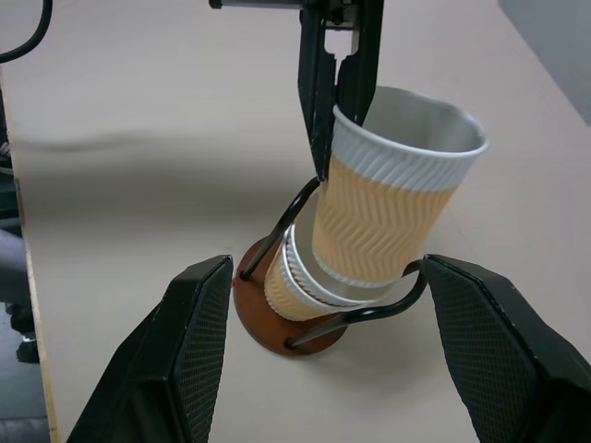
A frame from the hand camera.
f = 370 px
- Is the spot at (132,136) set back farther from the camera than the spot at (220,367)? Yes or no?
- yes
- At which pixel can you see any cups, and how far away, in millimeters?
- (301,287), 219 mm
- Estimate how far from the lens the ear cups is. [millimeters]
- not visible
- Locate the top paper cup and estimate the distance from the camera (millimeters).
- (391,194), 153 mm
